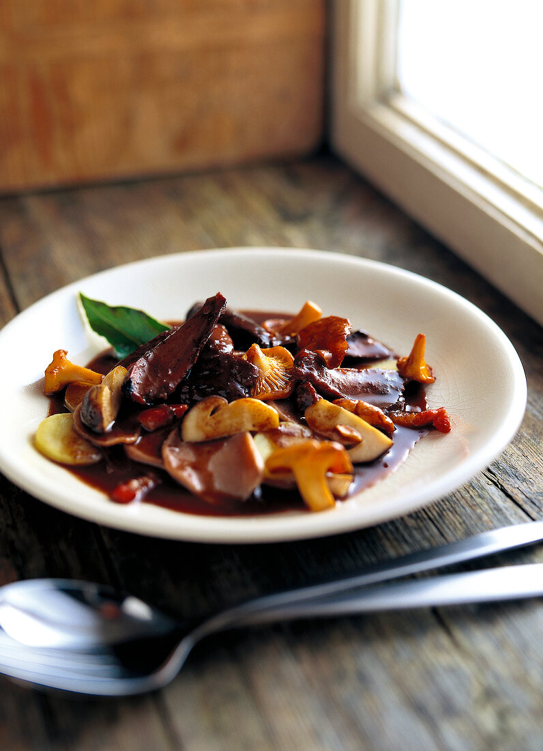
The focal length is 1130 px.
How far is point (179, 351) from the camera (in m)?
0.55
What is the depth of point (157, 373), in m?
0.54
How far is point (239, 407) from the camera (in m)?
0.52
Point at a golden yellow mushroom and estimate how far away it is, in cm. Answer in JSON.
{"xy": [312, 468], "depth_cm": 49.3}
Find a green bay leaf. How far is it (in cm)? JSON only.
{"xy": [121, 324], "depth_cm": 61.7}
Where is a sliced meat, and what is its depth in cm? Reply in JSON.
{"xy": [172, 355], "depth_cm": 55.2}
